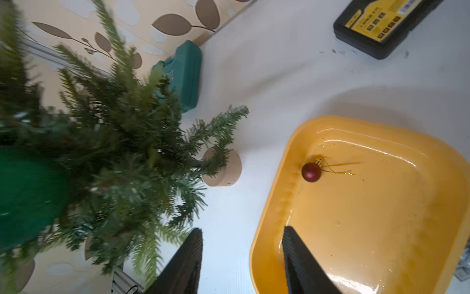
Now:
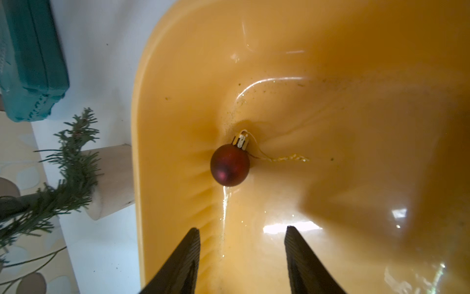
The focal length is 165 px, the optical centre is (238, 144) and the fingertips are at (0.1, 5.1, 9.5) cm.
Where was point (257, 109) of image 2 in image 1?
[327, 151]
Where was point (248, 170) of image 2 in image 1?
[320, 177]
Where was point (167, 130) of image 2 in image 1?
[294, 149]
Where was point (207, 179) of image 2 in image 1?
[296, 177]
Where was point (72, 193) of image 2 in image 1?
[214, 166]
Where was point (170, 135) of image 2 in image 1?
[294, 151]
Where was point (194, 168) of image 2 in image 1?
[294, 169]
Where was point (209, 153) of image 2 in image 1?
[299, 165]
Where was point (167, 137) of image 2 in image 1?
[293, 151]
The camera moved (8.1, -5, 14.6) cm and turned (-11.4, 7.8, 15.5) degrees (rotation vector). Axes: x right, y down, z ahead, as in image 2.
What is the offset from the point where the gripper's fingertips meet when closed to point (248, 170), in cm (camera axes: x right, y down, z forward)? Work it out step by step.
Match in image 1: (320, 177)
Lens distortion: small
With the camera's turn undone = (320, 177) rotated by (11.4, -7.8, -15.5) degrees = (294, 125)
Parallax in x = 294 - 248 = 46 px
Pixels from centre = 294 - 238 = 56 px
Depth = (focal length · move right - pixels from centre · move ahead) / parallax = (165 · 8.1 - 56 · 14.6) / 46 = (1336.5 - 817.6) / 46 = 518.9 / 46 = 11.3 cm
Right of the camera = (x - centre x) · depth / focal length = (248 - 238) · 11.3 / 165 = 0.7 cm
Down from the camera = (y - centre y) · depth / focal length = (170 - 144) · 11.3 / 165 = 1.8 cm
Offset = (right, down, depth) - fingertips = (0.7, 1.8, 11.3) - (0.1, 5.1, 9.5) = (0.6, -3.3, 1.8) cm
Between the fingers? no
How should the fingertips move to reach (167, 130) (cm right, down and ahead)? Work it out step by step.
Match in image 1: (294, 149)
Lens distortion: small
With the camera's turn undone = (294, 149) rotated by (11.4, -7.8, -15.5) degrees = (266, 105)
Parallax in x = 266 - 167 = 99 px
Pixels from centre = 266 - 238 = 28 px
Depth = (focal length · move right - pixels from centre · move ahead) / parallax = (165 · 8.1 - 28 · 14.6) / 99 = (1336.5 - 408.8) / 99 = 927.7 / 99 = 9.4 cm
Right of the camera = (x - centre x) · depth / focal length = (167 - 238) · 9.4 / 165 = -4.0 cm
Down from the camera = (y - centre y) · depth / focal length = (130 - 144) · 9.4 / 165 = -0.8 cm
Offset = (right, down, depth) - fingertips = (-4.0, -0.8, 9.4) - (0.1, 5.1, 9.5) = (-4.1, -5.9, -0.1) cm
Between the fingers? no
